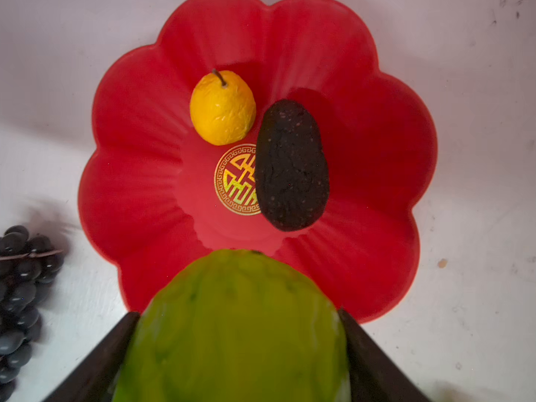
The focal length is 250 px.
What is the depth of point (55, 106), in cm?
25.8
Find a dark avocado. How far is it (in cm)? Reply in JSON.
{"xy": [291, 165], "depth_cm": 16.8}
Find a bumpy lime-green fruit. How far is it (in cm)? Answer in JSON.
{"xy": [235, 346], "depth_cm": 6.5}
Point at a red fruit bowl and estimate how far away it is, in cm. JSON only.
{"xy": [375, 154], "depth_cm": 18.7}
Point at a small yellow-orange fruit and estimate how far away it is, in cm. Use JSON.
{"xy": [222, 108], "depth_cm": 17.6}
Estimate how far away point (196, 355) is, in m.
0.065
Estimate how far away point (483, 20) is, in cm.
20.1
